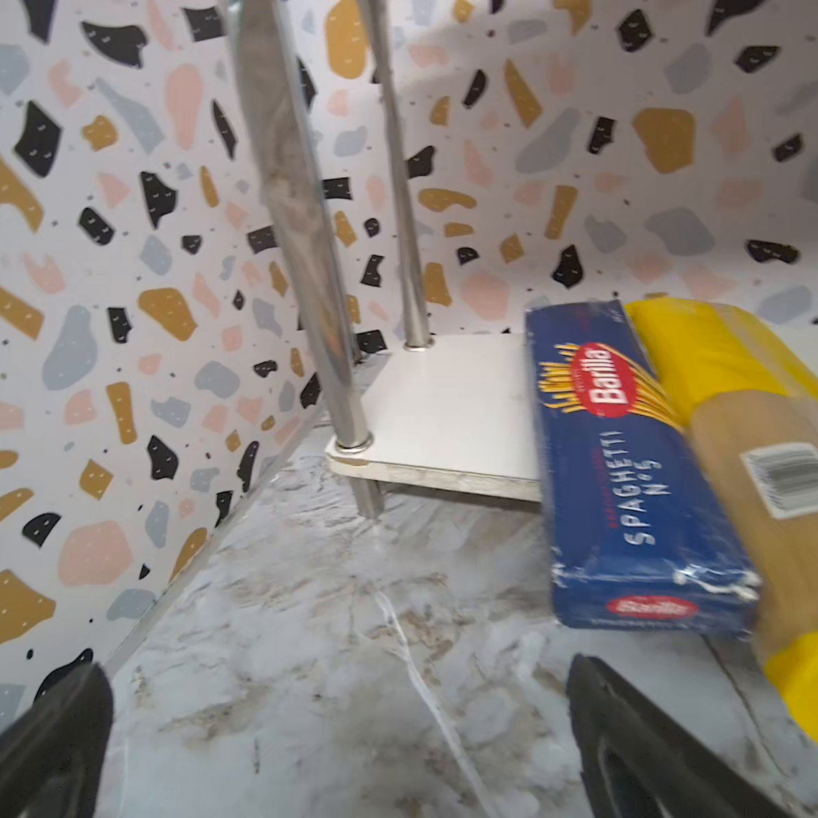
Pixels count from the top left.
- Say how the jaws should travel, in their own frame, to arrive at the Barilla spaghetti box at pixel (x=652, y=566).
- right by 120 millimetres / down by 34 millimetres / forward by 72 millimetres
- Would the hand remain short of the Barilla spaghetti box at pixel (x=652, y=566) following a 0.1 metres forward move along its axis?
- no
